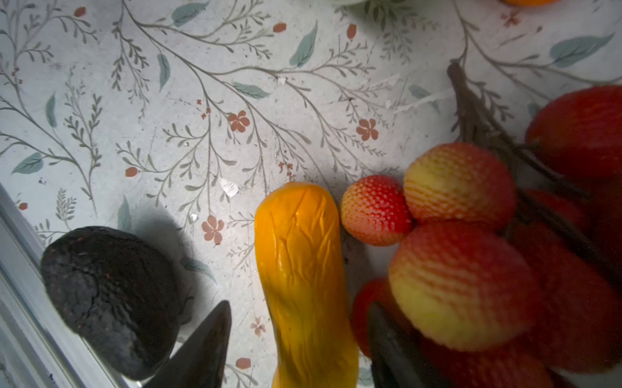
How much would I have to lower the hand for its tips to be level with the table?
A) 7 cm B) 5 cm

B) 5 cm

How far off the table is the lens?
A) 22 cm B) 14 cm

B) 14 cm

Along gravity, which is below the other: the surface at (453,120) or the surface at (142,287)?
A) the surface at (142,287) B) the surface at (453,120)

B) the surface at (453,120)

